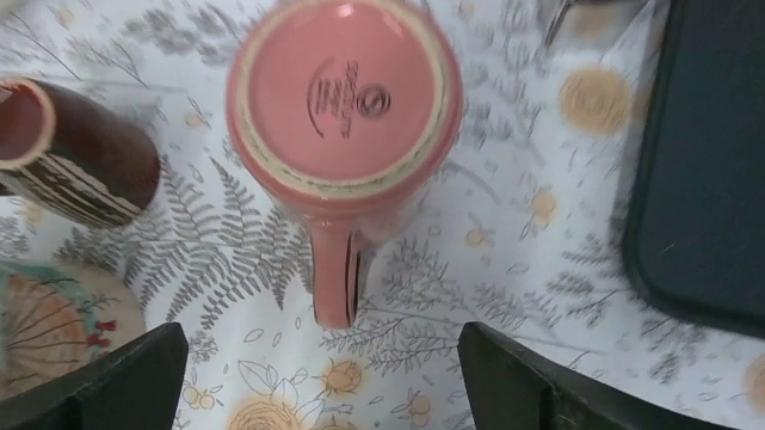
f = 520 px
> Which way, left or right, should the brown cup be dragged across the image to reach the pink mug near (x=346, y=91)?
right
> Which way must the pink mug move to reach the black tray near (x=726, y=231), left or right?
right
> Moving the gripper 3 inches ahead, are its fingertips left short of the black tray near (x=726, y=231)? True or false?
true
